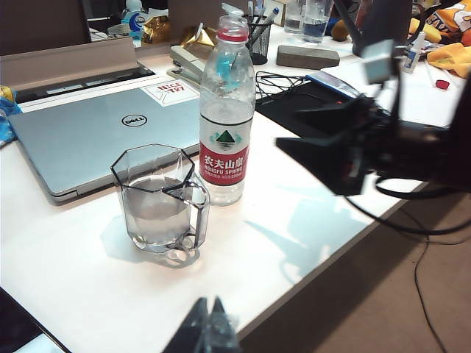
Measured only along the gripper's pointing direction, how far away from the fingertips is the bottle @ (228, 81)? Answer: 0.28 m
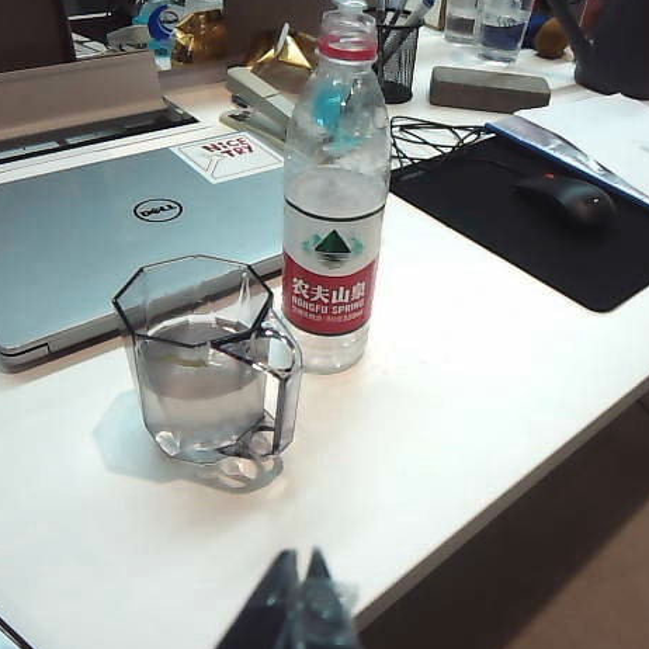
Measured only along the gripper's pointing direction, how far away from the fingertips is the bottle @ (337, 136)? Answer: 0.28 m
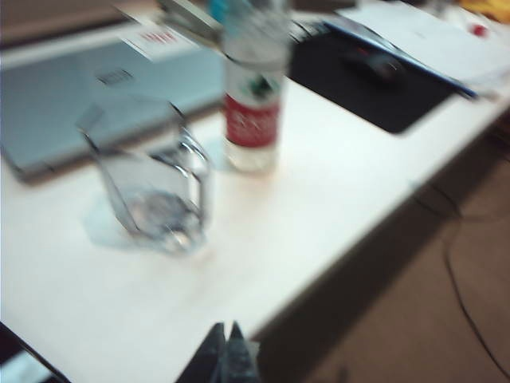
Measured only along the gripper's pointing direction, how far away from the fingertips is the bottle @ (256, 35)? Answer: 0.26 m
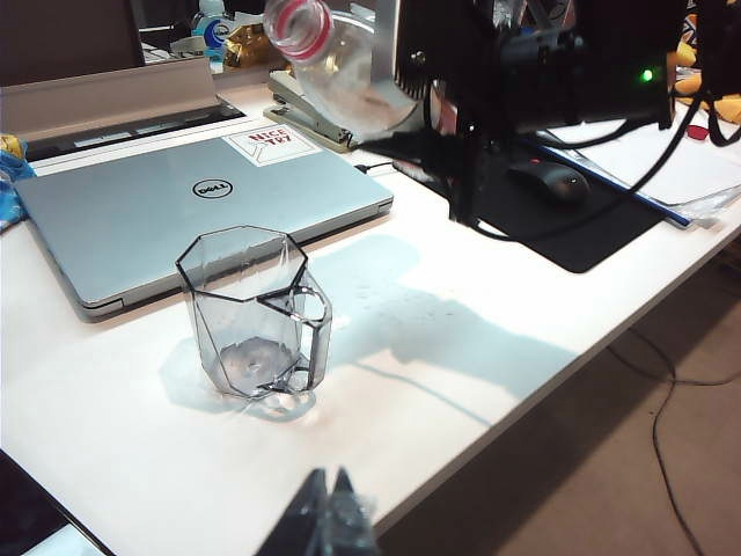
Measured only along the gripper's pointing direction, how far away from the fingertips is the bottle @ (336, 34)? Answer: 0.27 m
